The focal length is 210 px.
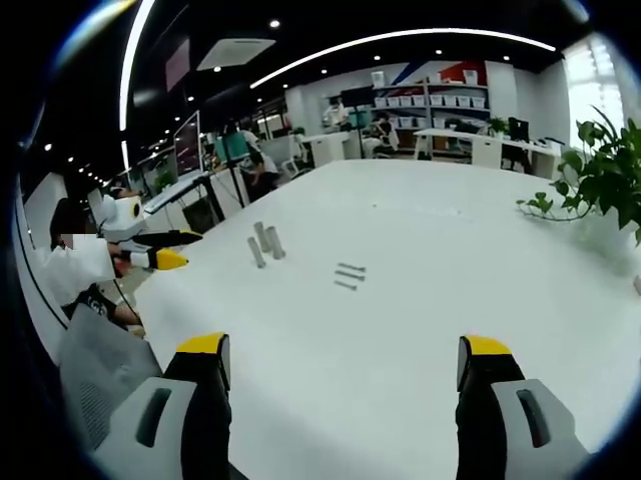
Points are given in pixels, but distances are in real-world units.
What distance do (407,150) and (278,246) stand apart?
5.101m

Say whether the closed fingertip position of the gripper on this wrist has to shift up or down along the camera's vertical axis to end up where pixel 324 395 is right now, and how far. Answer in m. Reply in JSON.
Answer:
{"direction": "down", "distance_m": 0.095}

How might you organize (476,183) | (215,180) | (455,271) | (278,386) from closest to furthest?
(278,386) < (455,271) < (476,183) < (215,180)

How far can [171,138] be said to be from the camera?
11.933 ft

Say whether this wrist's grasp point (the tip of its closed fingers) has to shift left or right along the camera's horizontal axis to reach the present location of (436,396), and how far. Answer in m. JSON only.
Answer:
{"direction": "right", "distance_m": 0.099}

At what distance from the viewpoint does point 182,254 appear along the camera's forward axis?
519mm

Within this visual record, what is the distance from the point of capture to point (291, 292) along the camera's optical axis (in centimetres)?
32.8

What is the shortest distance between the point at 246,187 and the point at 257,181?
0.536ft

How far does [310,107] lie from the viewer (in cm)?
518.8

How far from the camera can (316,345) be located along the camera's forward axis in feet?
0.783

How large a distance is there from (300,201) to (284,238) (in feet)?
0.763

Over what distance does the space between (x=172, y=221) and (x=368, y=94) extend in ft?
12.013

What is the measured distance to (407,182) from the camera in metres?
0.678

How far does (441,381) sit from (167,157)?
593.9cm

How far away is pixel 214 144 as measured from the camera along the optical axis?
1658 millimetres

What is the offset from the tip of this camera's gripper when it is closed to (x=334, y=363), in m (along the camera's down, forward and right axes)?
(0.072, 0.089, -0.003)

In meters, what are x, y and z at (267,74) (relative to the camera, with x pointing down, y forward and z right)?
(-4.237, 3.842, -1.626)

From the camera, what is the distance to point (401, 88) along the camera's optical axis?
3.956 m

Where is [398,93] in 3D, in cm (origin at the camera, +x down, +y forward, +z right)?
(-370.3, 407.0, 157.3)

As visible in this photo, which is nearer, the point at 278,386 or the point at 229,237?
the point at 278,386

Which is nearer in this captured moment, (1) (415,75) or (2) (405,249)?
(2) (405,249)

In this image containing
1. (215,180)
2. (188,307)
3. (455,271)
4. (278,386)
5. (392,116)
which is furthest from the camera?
(392,116)

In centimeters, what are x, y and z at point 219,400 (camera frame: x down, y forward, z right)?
(7.8, 7.4, -5.7)

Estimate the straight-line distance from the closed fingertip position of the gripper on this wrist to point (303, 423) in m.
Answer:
0.125

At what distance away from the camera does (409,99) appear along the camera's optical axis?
3991mm

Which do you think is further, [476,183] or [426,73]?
[426,73]

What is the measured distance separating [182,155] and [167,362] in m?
0.846
